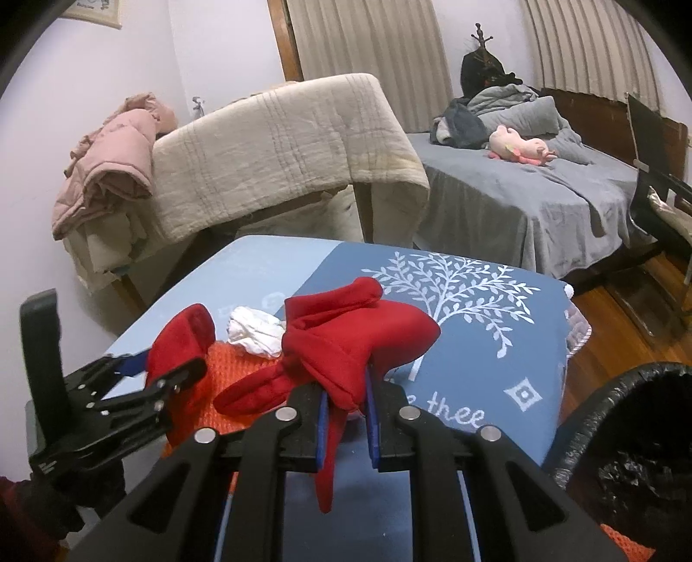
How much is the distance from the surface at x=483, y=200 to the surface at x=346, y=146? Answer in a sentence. Going straight from the surface at x=483, y=200 to the surface at x=346, y=146 covers 46.1 cm.
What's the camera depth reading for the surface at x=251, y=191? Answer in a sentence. Measured from the camera, the surface at x=251, y=191 is 56.1 cm away.
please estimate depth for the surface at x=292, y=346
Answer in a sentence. The surface at x=292, y=346 is at a depth of 12.2 cm.
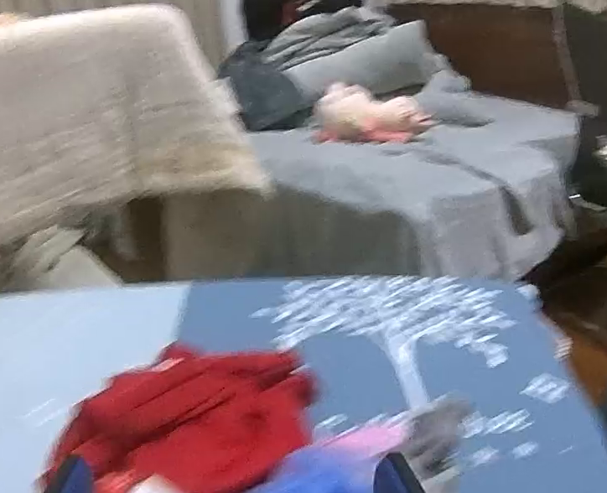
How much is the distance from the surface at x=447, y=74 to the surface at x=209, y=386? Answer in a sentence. Going straight from the surface at x=447, y=74 to the surface at x=209, y=386 covers 189.1 cm.
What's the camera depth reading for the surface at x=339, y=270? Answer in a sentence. Measured from the camera, the surface at x=339, y=270 is 103.2 cm away.
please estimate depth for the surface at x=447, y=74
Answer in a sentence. The surface at x=447, y=74 is at a depth of 187.2 cm.
